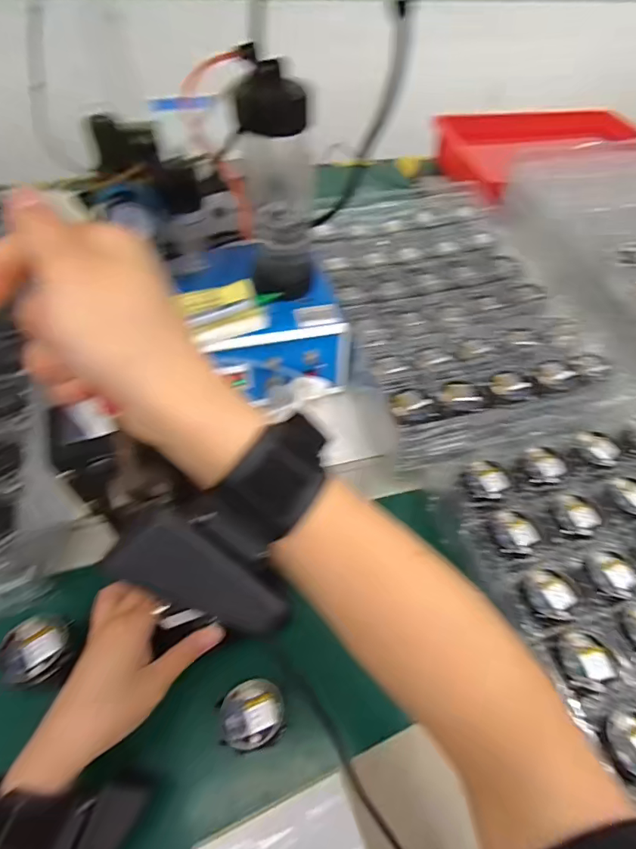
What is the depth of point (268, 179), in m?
0.413
